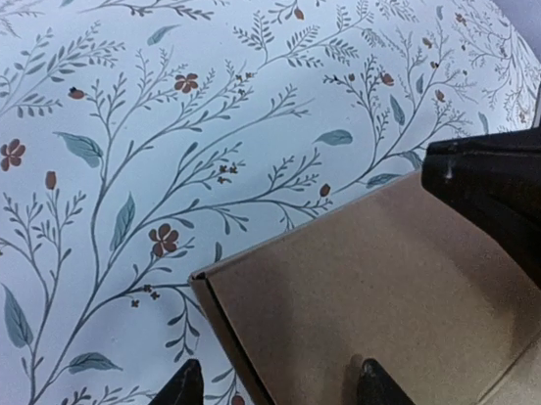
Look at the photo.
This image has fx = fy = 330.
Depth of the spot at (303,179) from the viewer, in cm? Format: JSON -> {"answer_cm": 18.6}
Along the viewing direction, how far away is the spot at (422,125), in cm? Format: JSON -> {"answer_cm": 22.7}
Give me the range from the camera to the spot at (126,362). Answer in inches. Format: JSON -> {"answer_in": 5.4}
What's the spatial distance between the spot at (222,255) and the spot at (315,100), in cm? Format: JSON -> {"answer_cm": 11.0}
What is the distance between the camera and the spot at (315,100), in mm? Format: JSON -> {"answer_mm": 200}
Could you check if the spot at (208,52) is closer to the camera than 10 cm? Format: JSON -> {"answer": false}
